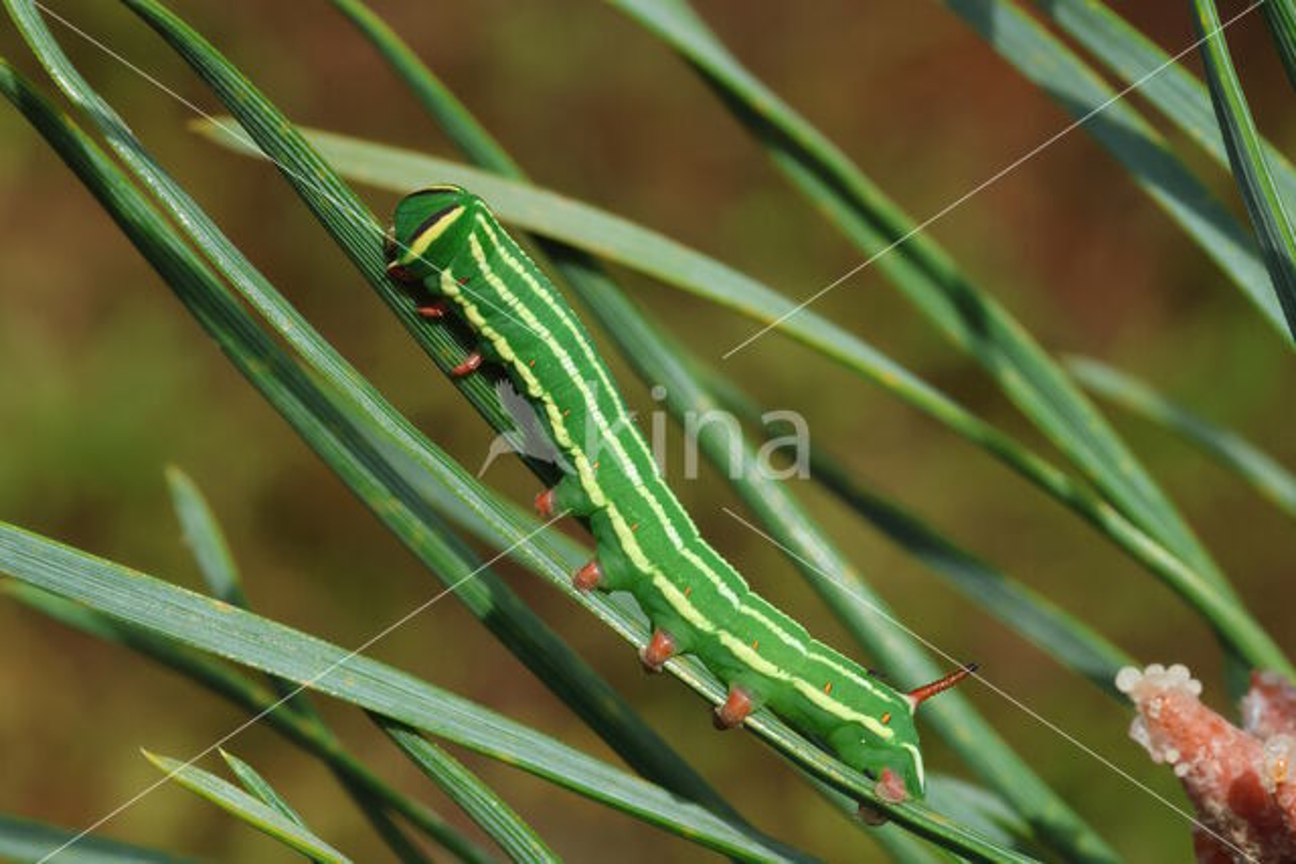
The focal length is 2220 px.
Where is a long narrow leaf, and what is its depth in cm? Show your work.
Pixel: (732, 288)
Opposite edges: (197, 126), (1226, 603)
Size in the image = sqrt((1226 - 197)**2 + (603 - 126)**2) = 1134 px
True size ~ 3.9 cm
Depth = focal length * true size / size in the image = 2220 * 3.9 / 1134 = 7.6 cm
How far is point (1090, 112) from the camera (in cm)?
7.5
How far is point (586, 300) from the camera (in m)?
0.078
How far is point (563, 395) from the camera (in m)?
0.077
